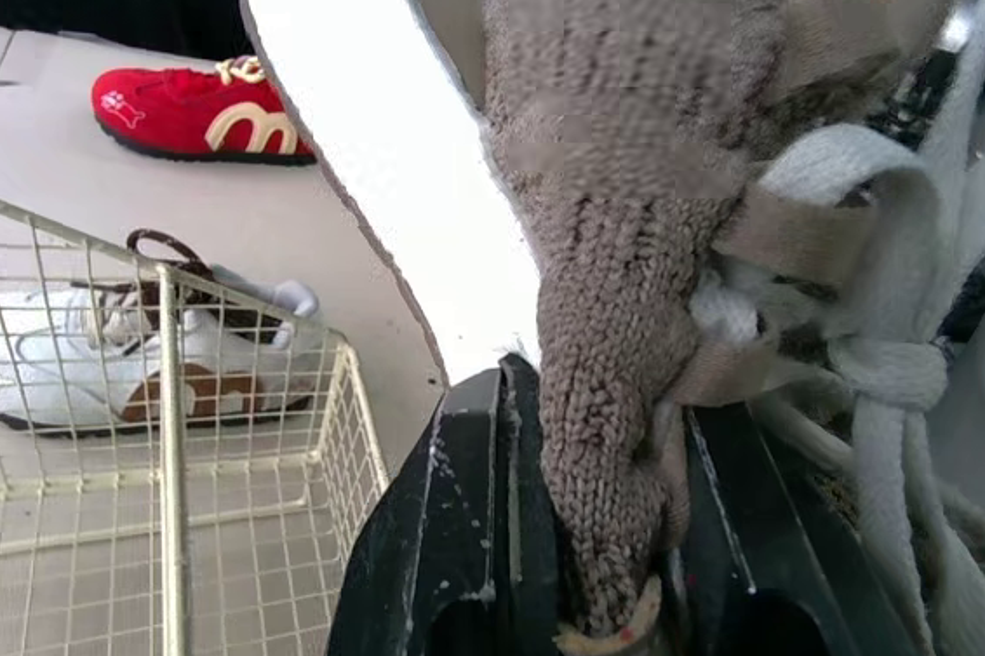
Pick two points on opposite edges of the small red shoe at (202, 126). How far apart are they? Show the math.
Physical size ≈ 6.2 cm
Opposite edges: (201, 158), (205, 73)
Size in the image = √((205 − 201)² + (158 − 73)²) = 85 px
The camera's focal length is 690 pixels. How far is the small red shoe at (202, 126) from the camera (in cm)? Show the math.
Distance from the camera = focal length × physical size ÷ size in the image = 690 × 6.2 ÷ 85 = 50.3 cm
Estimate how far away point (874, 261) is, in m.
0.072
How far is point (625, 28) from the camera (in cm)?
7.4
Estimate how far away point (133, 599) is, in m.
0.270
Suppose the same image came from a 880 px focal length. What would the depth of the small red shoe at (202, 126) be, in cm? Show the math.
Distance from the camera = focal length × physical size ÷ size in the image = 880 × 6.2 ÷ 85 = 64.2 cm
